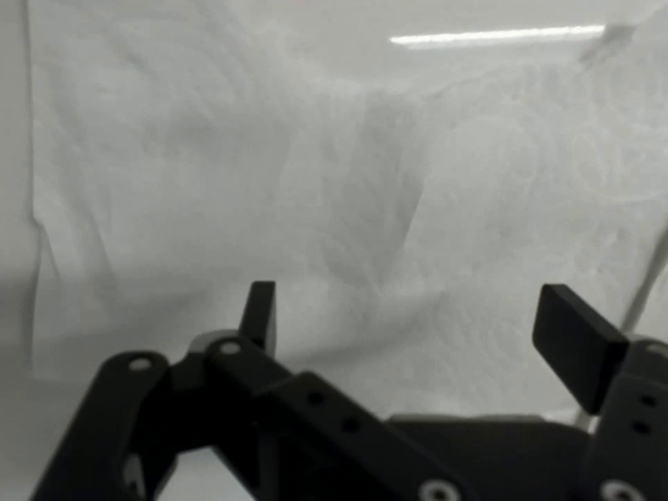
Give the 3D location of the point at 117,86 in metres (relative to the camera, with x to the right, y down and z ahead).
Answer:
(-0.067, -0.051, 0.156)

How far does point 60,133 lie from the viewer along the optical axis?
16.0cm

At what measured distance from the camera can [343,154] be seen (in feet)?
0.57

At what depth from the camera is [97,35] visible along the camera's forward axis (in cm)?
15.0

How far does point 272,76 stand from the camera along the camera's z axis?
16.1cm

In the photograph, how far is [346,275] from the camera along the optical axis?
7.60 inches

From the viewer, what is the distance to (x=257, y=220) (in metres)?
0.18

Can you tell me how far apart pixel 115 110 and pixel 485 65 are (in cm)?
11.8

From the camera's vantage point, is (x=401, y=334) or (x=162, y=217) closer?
(x=162, y=217)

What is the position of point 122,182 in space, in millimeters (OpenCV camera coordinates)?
(-71, -23, 168)

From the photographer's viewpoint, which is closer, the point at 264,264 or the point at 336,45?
the point at 336,45

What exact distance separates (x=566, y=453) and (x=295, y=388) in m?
0.05

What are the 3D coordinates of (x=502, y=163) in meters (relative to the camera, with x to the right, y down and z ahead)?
(0.058, -0.030, 0.179)

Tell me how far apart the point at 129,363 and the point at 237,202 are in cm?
8.2

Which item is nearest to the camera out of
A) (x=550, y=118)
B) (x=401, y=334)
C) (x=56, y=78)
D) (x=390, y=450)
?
(x=390, y=450)

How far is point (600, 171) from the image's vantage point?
18.5 centimetres

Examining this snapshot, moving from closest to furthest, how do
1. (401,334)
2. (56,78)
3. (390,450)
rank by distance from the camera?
1. (390,450)
2. (56,78)
3. (401,334)

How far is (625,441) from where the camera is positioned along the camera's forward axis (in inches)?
3.23

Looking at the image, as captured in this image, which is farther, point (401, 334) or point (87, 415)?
point (401, 334)

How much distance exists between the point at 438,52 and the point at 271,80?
53mm

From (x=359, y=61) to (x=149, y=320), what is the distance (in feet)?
0.40

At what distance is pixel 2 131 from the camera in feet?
0.52

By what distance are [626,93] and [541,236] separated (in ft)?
0.18
